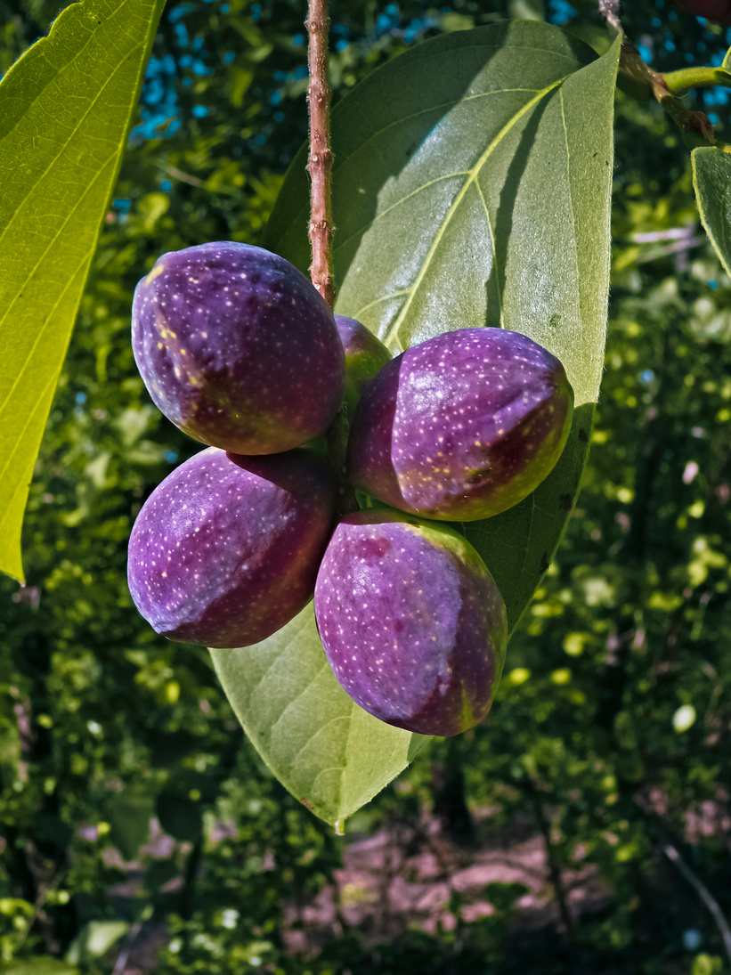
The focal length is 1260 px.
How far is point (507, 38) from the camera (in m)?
0.246
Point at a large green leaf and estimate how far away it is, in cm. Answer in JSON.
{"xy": [424, 268], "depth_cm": 23.4}
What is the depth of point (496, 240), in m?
0.226
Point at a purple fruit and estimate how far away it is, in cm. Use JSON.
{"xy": [461, 424], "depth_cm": 18.4}
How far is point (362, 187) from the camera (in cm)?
25.0
